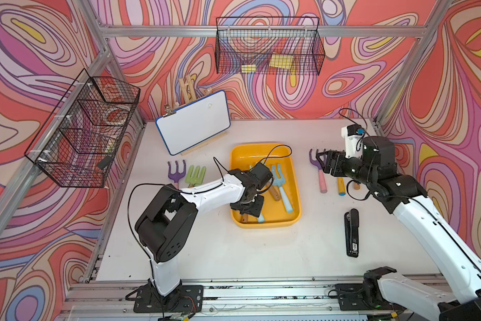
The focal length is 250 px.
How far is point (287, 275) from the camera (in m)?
0.80
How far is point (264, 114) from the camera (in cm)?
125.0
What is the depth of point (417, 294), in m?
0.53
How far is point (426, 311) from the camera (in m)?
0.50
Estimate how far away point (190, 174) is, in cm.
103.2
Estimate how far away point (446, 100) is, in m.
0.84
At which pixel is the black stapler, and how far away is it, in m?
(351, 217), 0.866 m
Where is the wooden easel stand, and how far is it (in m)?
(187, 85), 0.923 m
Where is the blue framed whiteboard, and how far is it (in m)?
(177, 128), 0.928 m
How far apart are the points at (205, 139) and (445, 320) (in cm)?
91.5
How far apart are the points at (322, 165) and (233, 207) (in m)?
0.32
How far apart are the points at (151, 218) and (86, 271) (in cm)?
58.4
